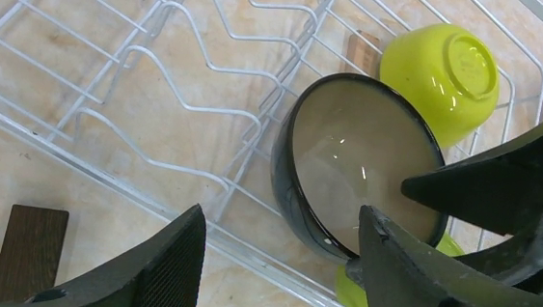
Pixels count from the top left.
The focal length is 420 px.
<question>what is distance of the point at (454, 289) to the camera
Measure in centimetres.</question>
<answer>around 7.6 cm</answer>
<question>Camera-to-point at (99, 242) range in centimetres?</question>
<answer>around 26.3 cm</answer>
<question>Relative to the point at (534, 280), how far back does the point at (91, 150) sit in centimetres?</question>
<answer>around 14.4 cm</answer>
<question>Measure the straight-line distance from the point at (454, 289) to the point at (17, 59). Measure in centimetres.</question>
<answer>around 29.1 cm</answer>
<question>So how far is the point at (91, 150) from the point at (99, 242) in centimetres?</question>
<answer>around 6.1 cm</answer>
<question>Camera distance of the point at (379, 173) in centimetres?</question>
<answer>around 29.7 cm</answer>
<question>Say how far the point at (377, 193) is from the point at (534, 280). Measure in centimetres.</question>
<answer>around 16.7 cm</answer>
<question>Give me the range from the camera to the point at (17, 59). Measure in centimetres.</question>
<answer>around 27.2 cm</answer>
